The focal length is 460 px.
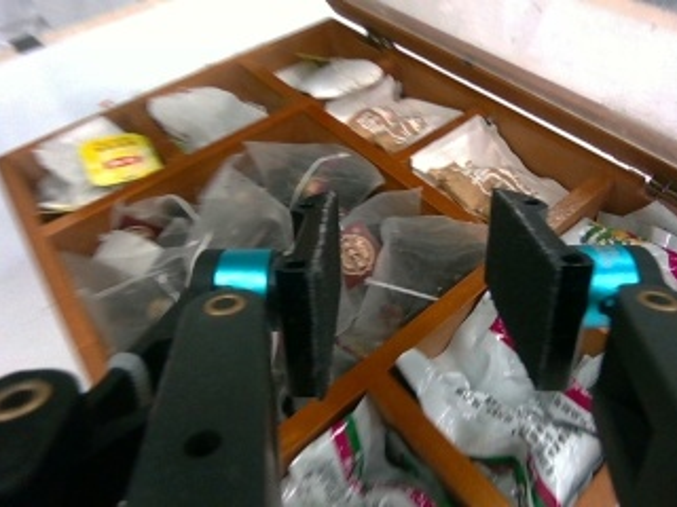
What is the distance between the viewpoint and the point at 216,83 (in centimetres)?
25.1

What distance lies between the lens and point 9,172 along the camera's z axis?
0.215 metres

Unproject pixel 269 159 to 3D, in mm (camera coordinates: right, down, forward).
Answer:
(-29, -41, 202)

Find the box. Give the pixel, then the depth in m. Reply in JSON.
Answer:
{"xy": [144, 100], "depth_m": 0.240}

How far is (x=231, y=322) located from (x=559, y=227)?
5.16 inches

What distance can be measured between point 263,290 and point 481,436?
0.080 meters

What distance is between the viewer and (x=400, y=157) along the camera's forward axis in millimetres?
189

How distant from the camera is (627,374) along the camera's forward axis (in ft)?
0.222

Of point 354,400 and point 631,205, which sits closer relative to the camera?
point 354,400

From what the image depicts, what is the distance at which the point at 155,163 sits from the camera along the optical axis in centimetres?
21.0

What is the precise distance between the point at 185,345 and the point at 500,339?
0.102 m

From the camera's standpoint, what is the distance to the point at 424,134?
20.5 centimetres

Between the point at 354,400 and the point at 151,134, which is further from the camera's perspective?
the point at 151,134

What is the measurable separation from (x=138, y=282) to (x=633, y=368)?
16.8 centimetres

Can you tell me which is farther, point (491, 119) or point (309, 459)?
point (491, 119)

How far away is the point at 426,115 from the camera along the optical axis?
0.721 ft

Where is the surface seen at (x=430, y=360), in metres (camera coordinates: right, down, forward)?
(0.031, 0.035, 0.150)

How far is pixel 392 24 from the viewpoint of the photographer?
240 millimetres
